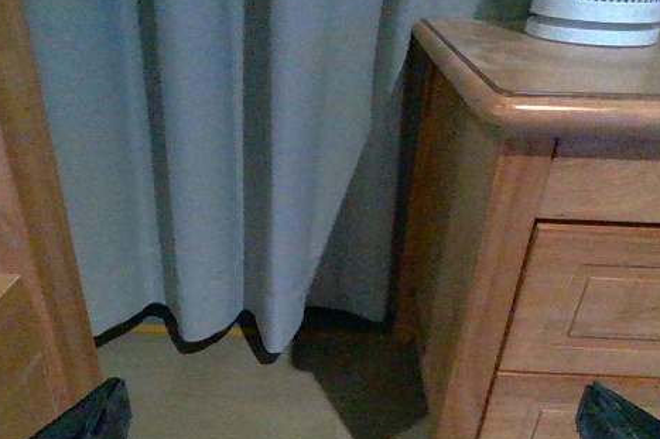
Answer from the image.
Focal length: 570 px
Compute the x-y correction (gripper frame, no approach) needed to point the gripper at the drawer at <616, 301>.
24.6 cm to the right, 16.7 cm down
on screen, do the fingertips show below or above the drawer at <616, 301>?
below
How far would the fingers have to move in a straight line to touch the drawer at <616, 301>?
approx 42.7 cm
